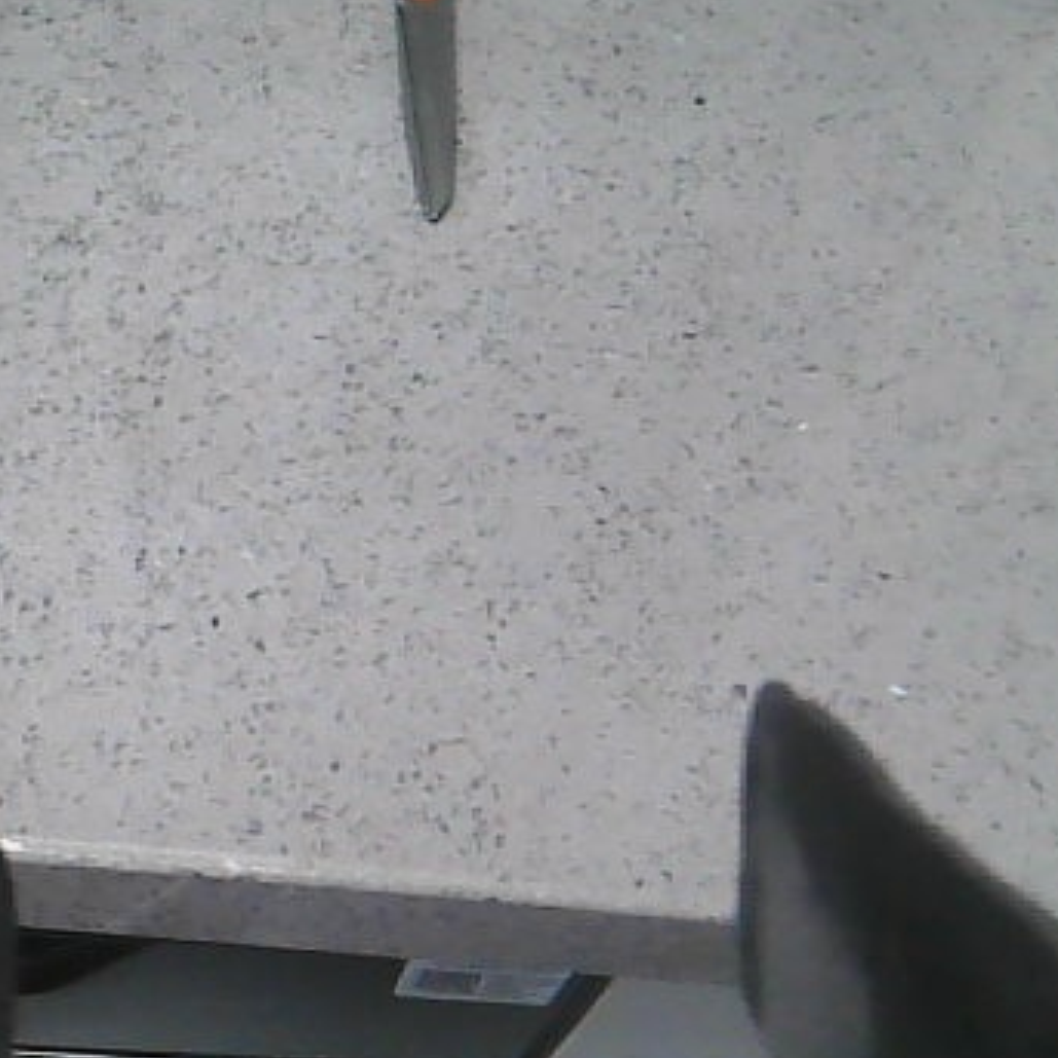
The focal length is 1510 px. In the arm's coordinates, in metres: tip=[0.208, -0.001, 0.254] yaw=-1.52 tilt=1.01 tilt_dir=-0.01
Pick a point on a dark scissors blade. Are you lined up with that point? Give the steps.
Dark scissors blade: pixel (430, 78)
Spot straight below the gripper: below the picture
Gap right in the picture: about 0.027 m
Gap up in the picture: about 0.262 m
Picture right, in the arm's axes = (cos(yaw), sin(yaw)) = (cos(-1.52), sin(-1.52)) = (0.051, -0.999)
Picture up, in the arm's axes = (-sin(yaw), cos(yaw)) = (0.999, 0.051)
Move = gap right * picture right + gap up * picture up = 0.027 * (0.051, -0.999) + 0.262 * (0.999, 0.051) = (0.263, -0.014) m
Goal = tip + move = (0.208, -0.001) + (0.263, -0.014) = (0.471, -0.015) m
Length of the move = sqrt(0.263^2 + (-0.014)^2) = 0.263 m
Lined up (within 0.02 m)? 0.263 >= 0.02, so no
